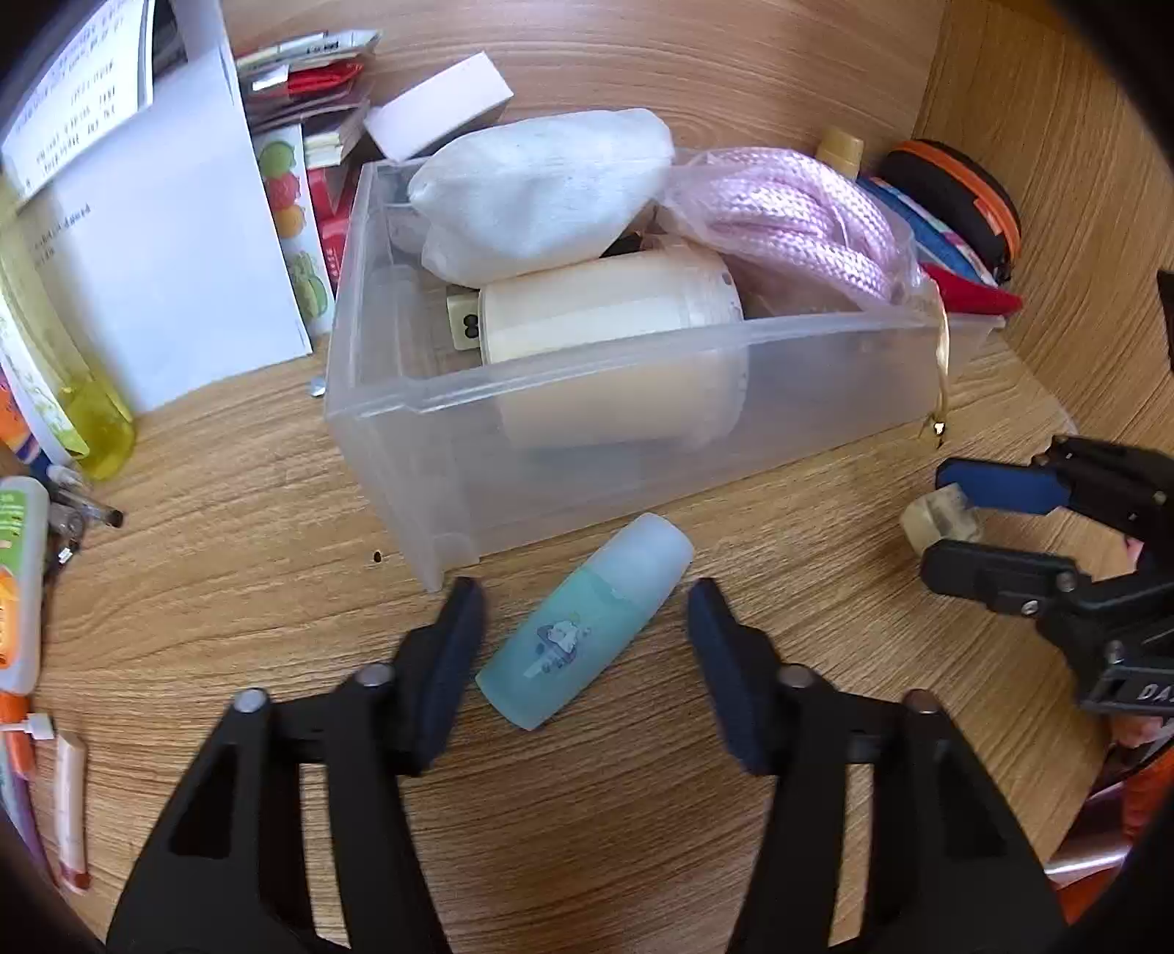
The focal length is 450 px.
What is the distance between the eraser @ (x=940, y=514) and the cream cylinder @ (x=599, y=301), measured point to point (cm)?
Approximately 12.2 cm.
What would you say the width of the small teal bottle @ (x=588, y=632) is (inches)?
That'd be about 0.9 in.
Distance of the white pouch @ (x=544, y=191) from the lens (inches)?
Roughly 3.4 in from the viewpoint.
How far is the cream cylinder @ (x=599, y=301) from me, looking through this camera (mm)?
Its depth is about 107 mm.
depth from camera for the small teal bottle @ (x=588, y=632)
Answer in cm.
The small teal bottle @ (x=588, y=632) sits about 10.8 cm away.
